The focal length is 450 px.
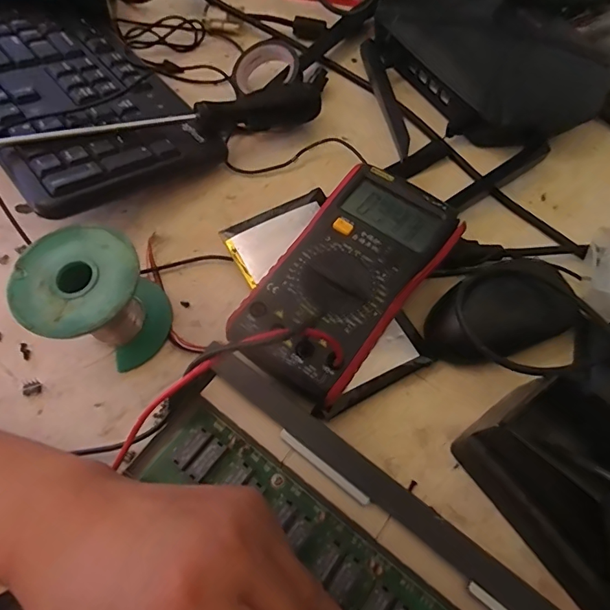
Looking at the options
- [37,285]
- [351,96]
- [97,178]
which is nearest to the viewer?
[37,285]

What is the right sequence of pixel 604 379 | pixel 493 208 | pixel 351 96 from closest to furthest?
pixel 604 379
pixel 493 208
pixel 351 96

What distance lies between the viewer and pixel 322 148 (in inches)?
15.02

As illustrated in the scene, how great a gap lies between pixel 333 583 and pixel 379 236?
0.201 metres

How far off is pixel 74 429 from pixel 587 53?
52.3 centimetres

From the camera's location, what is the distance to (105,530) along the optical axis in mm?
167

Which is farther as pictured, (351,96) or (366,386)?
(351,96)

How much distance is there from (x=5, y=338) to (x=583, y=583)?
0.367 metres

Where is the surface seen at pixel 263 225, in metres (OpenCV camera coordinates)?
(-0.030, -0.058, 0.325)

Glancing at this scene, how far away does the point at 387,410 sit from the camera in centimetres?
28.5

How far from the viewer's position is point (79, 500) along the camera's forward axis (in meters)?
0.181

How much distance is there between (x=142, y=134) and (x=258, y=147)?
0.095 meters

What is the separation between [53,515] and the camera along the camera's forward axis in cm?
17.5

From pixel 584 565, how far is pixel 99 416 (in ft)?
0.912

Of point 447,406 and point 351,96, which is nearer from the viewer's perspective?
point 447,406

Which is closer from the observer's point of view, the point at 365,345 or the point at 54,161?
the point at 365,345

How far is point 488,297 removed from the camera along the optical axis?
0.296 m

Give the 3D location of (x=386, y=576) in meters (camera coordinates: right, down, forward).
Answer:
(0.042, 0.140, 0.231)

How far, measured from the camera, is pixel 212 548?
15.0 centimetres

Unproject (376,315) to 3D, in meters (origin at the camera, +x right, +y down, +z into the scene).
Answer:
(0.043, 0.006, 0.268)

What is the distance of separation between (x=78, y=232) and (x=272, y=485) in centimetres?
18.1

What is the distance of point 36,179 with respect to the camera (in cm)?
29.3

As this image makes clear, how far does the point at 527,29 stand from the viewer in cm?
41.9
